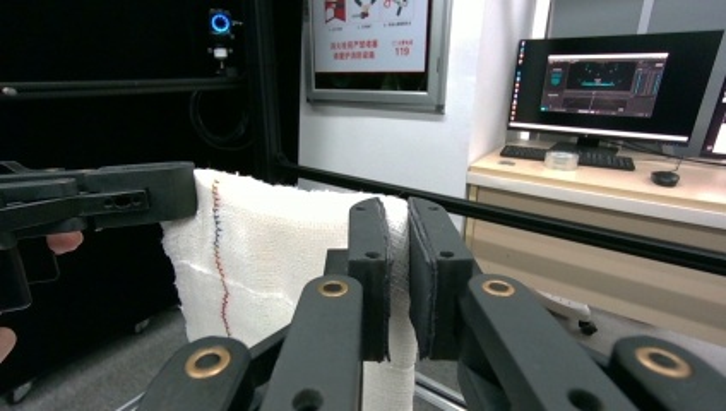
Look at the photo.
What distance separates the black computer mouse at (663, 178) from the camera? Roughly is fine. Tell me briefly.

The depth is 1082 mm.

